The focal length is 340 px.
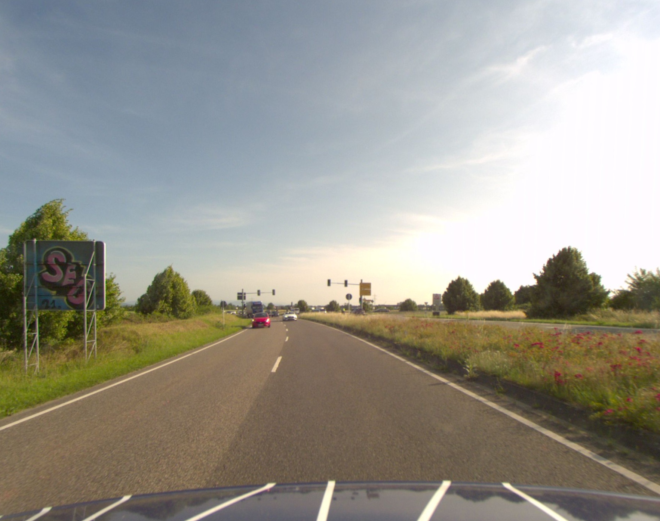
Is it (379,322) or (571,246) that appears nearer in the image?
(379,322)

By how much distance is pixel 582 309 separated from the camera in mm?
32543

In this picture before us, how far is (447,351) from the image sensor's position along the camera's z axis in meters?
9.08

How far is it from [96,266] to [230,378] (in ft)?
21.7

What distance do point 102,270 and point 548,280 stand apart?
39.2 m

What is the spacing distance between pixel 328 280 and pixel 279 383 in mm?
62364

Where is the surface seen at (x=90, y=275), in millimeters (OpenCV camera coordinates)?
(-7961, 543, 11441)

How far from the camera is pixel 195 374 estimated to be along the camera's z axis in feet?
30.3

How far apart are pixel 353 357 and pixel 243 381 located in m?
4.21

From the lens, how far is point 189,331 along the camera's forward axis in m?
20.7

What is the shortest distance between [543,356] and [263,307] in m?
75.1

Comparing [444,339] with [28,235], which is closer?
[444,339]

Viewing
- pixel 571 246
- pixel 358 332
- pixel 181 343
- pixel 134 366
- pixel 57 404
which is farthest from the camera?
pixel 571 246

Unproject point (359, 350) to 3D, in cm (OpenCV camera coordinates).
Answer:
(117, 354, 1286)

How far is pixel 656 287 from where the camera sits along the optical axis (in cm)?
4172

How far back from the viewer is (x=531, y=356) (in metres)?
6.74

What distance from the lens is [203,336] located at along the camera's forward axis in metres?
21.2

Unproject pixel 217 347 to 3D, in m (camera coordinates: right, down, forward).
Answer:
(-5.46, 4.30, 16.17)

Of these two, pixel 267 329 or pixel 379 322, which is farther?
pixel 267 329

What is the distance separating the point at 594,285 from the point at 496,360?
112 ft

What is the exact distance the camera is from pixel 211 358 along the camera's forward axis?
12.5m

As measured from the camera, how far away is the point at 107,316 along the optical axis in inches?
597

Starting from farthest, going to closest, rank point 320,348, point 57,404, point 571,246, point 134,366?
point 571,246 > point 320,348 > point 134,366 > point 57,404
